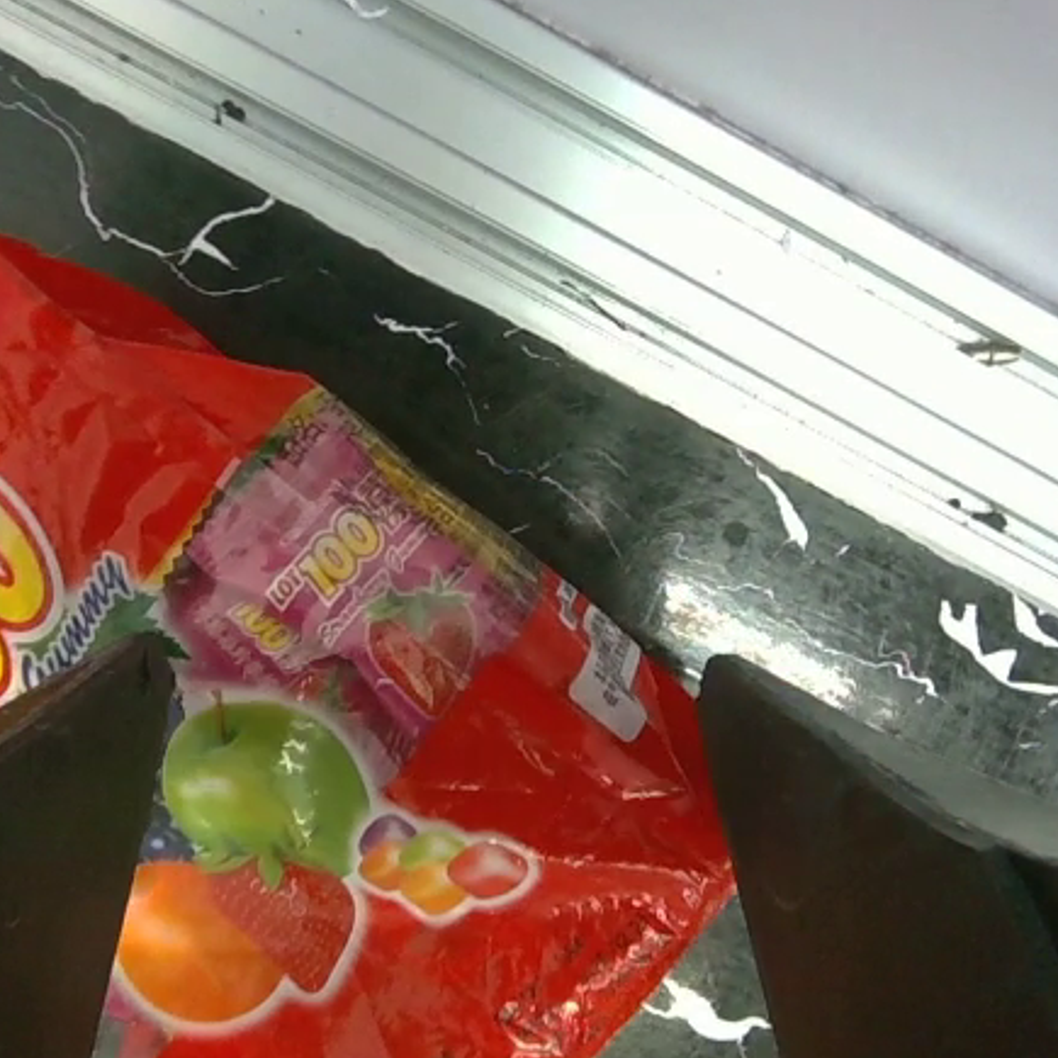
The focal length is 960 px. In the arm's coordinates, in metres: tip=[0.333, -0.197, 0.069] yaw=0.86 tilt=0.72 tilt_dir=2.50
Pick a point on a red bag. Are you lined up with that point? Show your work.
Red bag: at (434, 854)
Going straight down, the gripper lands at: (424, 678)
Error right in the image ≈ 0.001 m
Error up in the image ≈ -0.028 m
Image right, in the arm's axes = (cos(yaw), sin(yaw)) = (cos(0.86), sin(0.86)) = (0.652, 0.758)
Image up, in the arm's axes = (-sin(yaw), cos(yaw)) = (-0.758, 0.652)
Move = error right × image right + error up × image up = 0.001 × (0.652, 0.758) + (-0.028) × (-0.758, 0.652) = (0.022, -0.017) m
New position = tip + move = (0.333, -0.197) + (0.022, -0.017) = (0.355, -0.214) m
Length of the move = √(0.022² + (-0.017)²) = 0.028 m
Lined up (within 0.02 m)? 0.028 ≥ 0.02, so no
